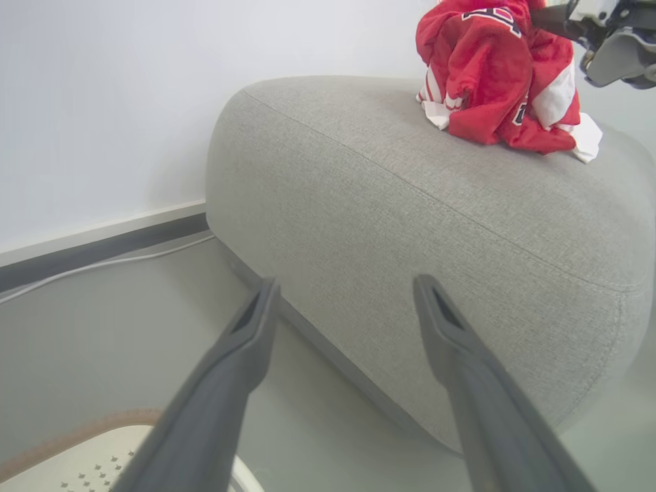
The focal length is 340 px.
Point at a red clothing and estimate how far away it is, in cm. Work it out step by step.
Pixel: (496, 76)
Opposite edges: (424, 81), (575, 81)
Size in pixels = 575 - 424 = 151 px
Physical size: about 16.6 cm
Distance from the camera = focal length * physical size / size in pixels = 340 * 16.6 / 151 = 37.4 cm
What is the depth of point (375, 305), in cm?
35.0
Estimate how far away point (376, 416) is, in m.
0.49
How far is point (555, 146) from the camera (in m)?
0.36
